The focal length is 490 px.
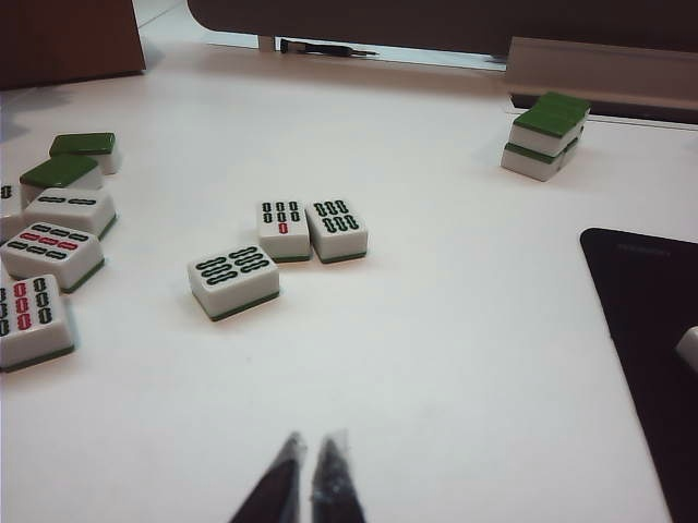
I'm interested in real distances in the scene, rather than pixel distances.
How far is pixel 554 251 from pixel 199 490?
278mm

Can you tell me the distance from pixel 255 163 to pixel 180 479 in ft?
0.964

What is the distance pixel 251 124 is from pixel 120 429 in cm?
35.6

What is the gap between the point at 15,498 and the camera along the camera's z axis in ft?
0.657

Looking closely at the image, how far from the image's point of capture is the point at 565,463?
0.743 feet

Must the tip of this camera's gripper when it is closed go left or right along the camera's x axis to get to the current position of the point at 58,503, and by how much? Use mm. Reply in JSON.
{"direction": "left", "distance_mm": 112}

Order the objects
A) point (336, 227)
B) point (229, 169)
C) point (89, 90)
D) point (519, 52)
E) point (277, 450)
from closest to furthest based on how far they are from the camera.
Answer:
1. point (277, 450)
2. point (336, 227)
3. point (229, 169)
4. point (89, 90)
5. point (519, 52)

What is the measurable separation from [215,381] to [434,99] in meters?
0.459

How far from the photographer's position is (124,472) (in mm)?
213

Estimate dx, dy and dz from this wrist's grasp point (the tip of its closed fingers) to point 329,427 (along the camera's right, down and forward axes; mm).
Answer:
(-4, 40, 140)

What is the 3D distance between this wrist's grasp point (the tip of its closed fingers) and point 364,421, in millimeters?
149

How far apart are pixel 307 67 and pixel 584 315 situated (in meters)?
0.510

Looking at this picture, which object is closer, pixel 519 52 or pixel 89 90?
pixel 89 90

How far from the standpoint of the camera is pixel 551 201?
41.7 centimetres

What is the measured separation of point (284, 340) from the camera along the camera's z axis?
277 mm

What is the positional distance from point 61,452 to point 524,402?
21.7cm

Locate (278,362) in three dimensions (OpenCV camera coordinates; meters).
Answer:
(-0.043, 0.053, 0.265)

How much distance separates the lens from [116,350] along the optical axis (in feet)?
0.872

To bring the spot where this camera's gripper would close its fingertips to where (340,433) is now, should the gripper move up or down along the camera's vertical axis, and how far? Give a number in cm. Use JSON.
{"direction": "down", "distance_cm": 4.2}

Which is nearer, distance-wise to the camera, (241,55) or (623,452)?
(623,452)

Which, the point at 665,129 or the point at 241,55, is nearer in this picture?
the point at 665,129

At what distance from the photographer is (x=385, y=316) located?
297mm

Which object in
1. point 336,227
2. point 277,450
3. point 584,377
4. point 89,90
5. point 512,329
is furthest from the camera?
point 89,90

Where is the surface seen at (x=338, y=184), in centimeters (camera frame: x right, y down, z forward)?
(-1.7, -6.7, 42.1)

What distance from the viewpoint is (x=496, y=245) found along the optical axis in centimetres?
36.1

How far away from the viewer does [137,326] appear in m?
0.281

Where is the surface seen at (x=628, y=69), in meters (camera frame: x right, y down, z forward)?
(0.341, -0.244, 0.627)
